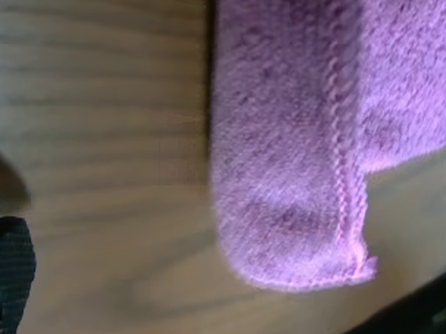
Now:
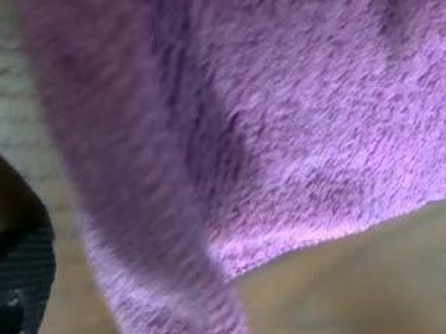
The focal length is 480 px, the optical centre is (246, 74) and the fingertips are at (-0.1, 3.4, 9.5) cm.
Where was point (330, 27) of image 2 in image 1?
out of view
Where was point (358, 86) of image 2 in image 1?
[415, 36]
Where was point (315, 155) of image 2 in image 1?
[374, 95]
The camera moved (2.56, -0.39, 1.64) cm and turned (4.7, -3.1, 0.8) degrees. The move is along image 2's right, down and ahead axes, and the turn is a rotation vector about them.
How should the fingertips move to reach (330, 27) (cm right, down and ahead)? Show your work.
Match in image 1: out of view, so can't triangulate
Depth by eye: about 9.9 cm
Right of the camera = (x - centre x) * depth / focal length = (330 - 246) * 9.9 / 480 = 1.7 cm
Down from the camera = (y - centre y) * depth / focal length = (27 - 74) * 9.9 / 480 = -1.0 cm
Offset = (right, down, depth) - fingertips = (1.7, -1.0, 9.9) - (-0.1, 3.4, 9.5) = (1.8, -4.4, 0.4) cm
Would closing now pinch that exact spot? no
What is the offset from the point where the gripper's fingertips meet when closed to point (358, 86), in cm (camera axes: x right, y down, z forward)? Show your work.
Match in image 1: (415, 36)
Lens distortion: small
With the camera's turn undone = (415, 36) rotated by (-4.7, 3.1, -0.8) degrees = (444, 73)
Shift in x = 444 - 358 = 86 px
Pixels from centre = 444 - 246 = 198 px
Depth = (focal length * move right - pixels from centre * move ahead) / shift = (480 * 2.56 - 198 * 1.64) / 86 = (1228.8 - 324.72) / 86 = 904.08 / 86 = 10.5 cm
Right of the camera = (x - centre x) * depth / focal length = (358 - 246) * 10.5 / 480 = 2.5 cm
Down from the camera = (y - centre y) * depth / focal length = (86 - 74) * 10.5 / 480 = 0.3 cm
Offset = (right, down, depth) - fingertips = (2.5, 0.3, 10.5) - (-0.1, 3.4, 9.5) = (2.6, -3.1, 1.0) cm
Would closing now pinch that exact spot? no
